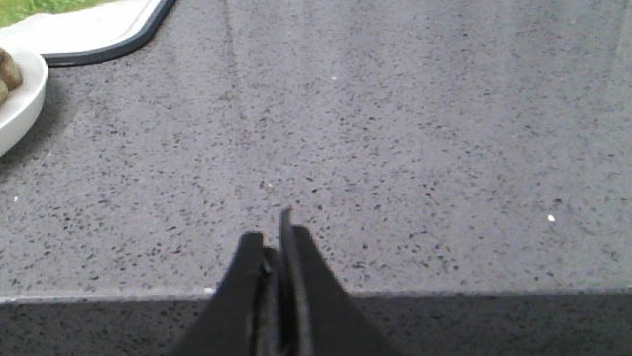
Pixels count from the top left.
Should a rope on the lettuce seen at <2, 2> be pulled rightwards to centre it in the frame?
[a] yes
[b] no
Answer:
[a] yes
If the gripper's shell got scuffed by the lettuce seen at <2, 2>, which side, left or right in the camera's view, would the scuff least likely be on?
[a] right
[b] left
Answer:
[a] right
